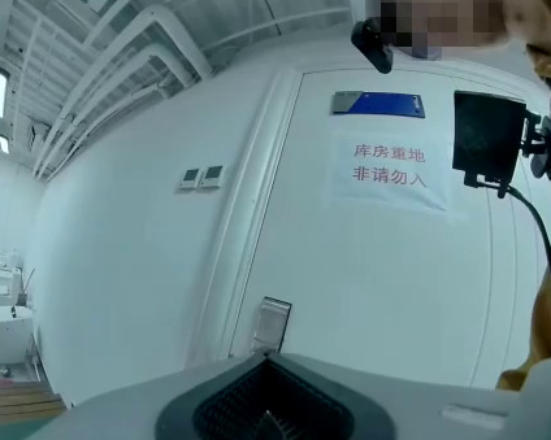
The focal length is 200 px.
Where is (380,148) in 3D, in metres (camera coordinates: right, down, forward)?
(0.285, -0.204, 0.515)

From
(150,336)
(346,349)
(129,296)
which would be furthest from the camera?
(129,296)

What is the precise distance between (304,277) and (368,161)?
1.145 ft

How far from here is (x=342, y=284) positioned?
40.7cm

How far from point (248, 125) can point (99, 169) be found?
1.439 meters

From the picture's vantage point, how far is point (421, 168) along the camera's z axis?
0.457 meters

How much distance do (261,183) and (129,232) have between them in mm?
655

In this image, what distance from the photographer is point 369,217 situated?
1.478ft

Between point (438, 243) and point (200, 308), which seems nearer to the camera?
point (438, 243)

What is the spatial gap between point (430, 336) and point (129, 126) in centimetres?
207.6

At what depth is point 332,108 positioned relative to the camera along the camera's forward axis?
0.632m

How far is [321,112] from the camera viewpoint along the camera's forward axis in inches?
25.15

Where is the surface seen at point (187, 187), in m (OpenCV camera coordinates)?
(-0.324, -0.130, 0.702)

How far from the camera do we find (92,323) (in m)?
0.642

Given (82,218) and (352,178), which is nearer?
(352,178)

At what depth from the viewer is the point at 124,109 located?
1.477 metres

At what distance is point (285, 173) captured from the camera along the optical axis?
58.0cm

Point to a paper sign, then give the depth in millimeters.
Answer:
(390, 165), 486 millimeters
